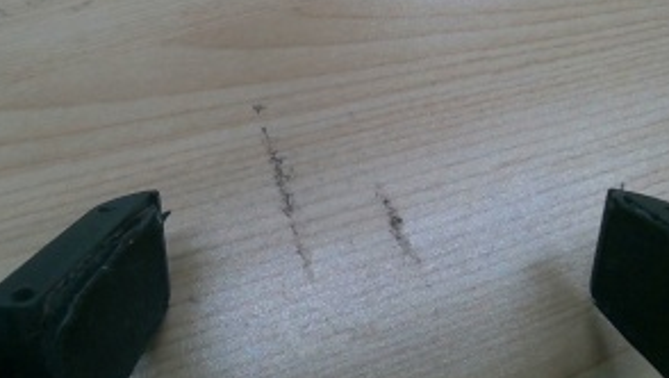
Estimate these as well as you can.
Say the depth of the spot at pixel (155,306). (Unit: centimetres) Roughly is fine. Around 9 centimetres
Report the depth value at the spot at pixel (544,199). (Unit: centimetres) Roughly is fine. Around 11 centimetres
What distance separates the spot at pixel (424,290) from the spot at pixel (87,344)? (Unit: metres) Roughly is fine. Around 0.06 metres
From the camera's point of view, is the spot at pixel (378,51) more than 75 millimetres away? Yes
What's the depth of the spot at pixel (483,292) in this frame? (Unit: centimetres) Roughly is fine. Around 10 centimetres
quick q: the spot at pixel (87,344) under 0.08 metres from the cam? Yes
